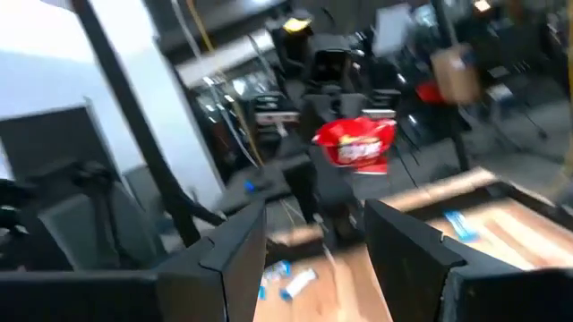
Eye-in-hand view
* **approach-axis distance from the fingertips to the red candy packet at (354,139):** 16.3 cm
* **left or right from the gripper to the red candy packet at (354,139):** right
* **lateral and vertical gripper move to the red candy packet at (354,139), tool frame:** right 4.7 cm, then down 2.0 cm
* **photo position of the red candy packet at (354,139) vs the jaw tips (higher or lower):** higher
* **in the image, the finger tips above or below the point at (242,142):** below
